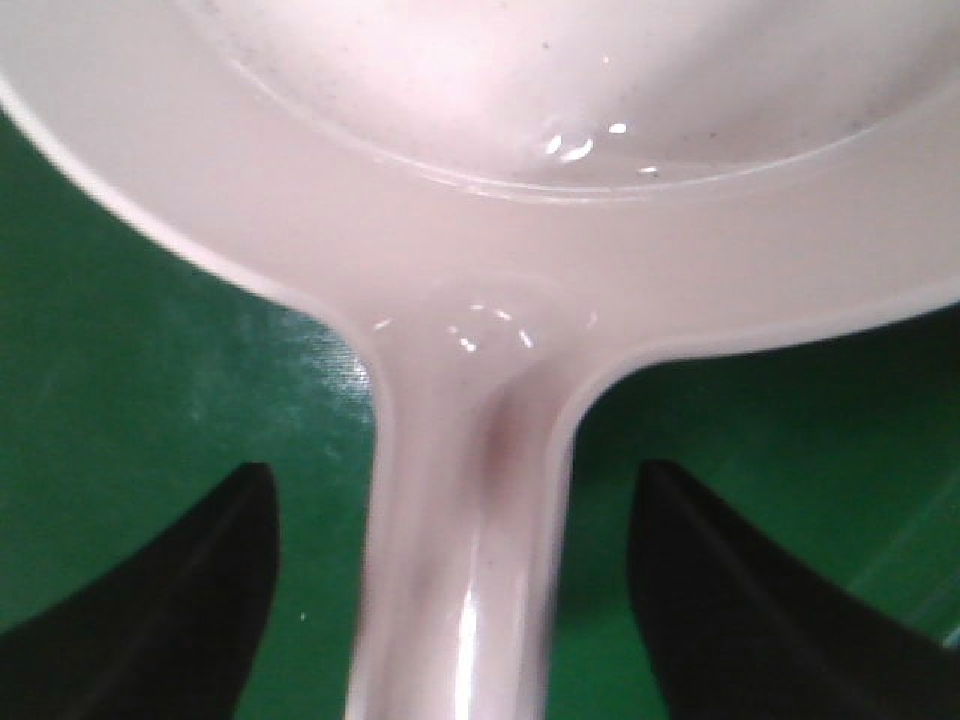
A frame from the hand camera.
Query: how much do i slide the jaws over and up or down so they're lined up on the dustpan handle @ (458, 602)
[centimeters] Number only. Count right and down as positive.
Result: -0.1, 0.6
